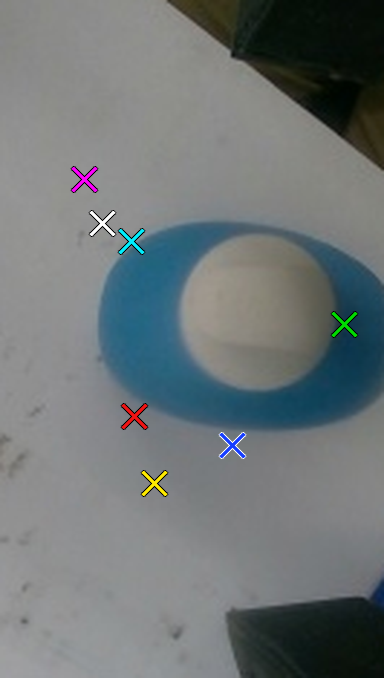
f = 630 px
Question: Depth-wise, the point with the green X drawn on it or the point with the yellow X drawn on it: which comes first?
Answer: The point with the green X drawn on it

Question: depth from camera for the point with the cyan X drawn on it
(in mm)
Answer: 320 mm

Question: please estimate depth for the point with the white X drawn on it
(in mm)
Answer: 319 mm

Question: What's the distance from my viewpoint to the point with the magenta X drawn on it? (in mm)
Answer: 320 mm

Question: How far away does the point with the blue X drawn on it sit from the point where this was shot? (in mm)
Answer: 316 mm

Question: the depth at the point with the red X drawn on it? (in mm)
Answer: 312 mm

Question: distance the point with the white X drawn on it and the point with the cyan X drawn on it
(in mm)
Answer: 16 mm

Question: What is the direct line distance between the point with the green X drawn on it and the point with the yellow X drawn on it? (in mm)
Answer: 194 mm

